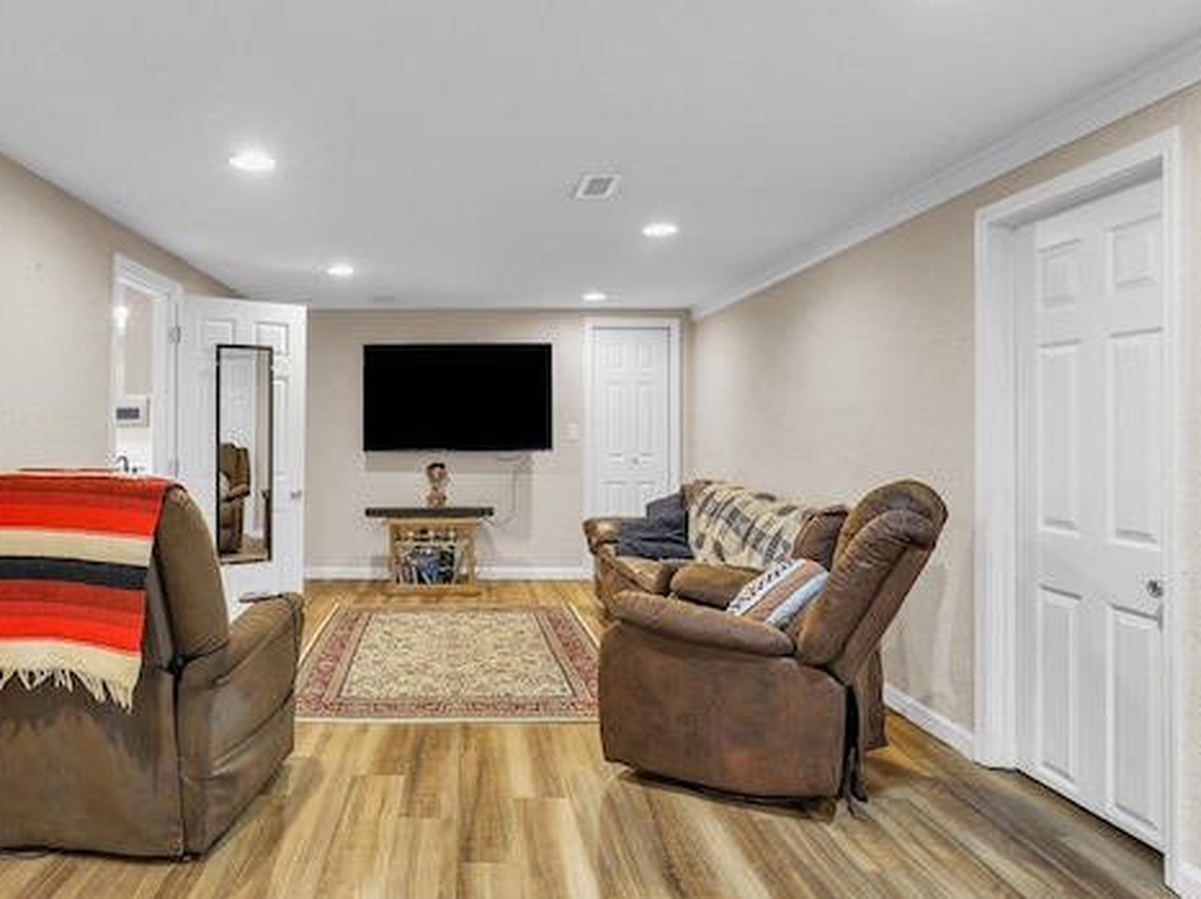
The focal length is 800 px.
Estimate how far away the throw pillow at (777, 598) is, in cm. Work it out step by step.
Edge pixels: (726, 611), (828, 572)
True span ≈ 38.3 cm
Span in pixels = √((828 − 726)² + (611 − 572)²) = 109 px
Depth = focal length × true span ÷ span in pixels = 800 × 38.3 ÷ 109 = 281.1 cm
